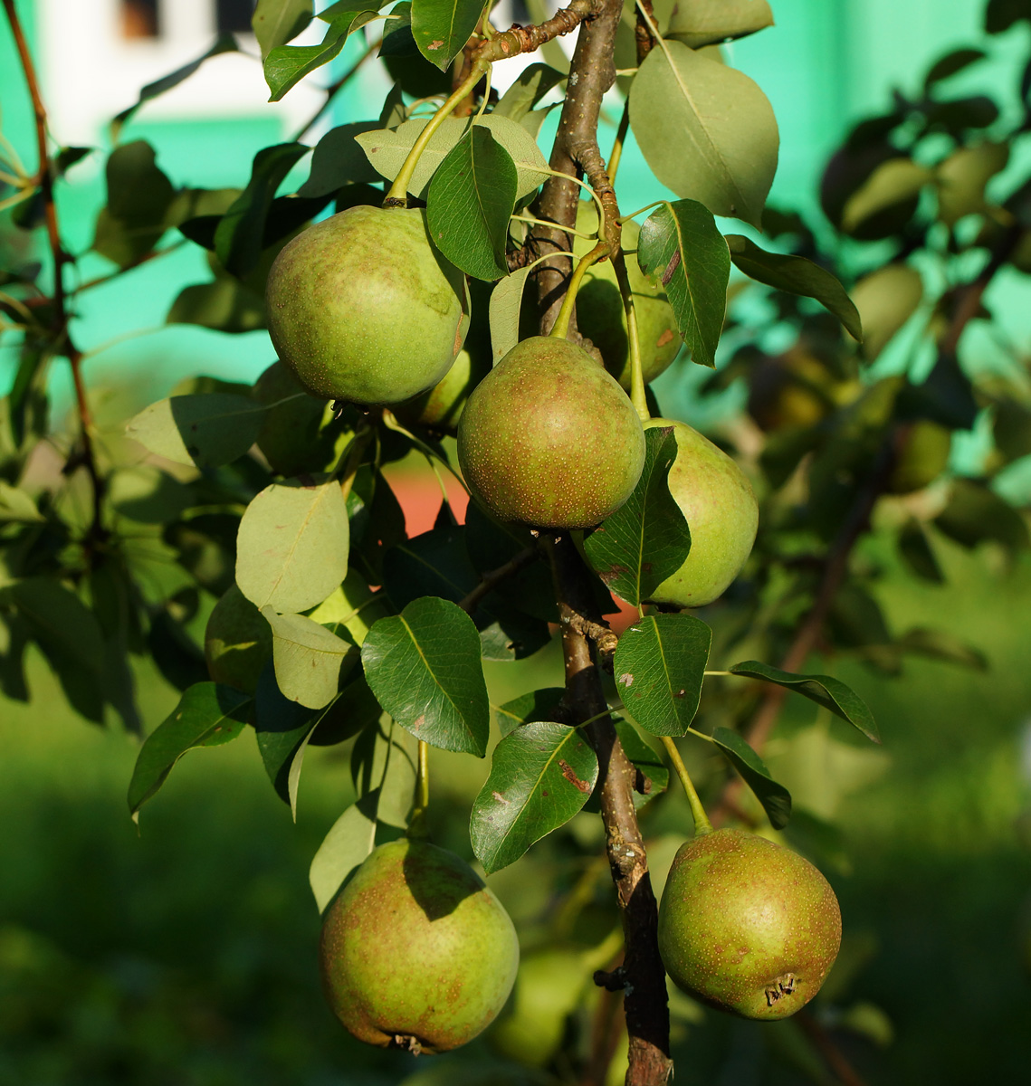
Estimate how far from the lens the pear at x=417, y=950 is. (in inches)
22.1 in
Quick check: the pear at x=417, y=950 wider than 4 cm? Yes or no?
Yes
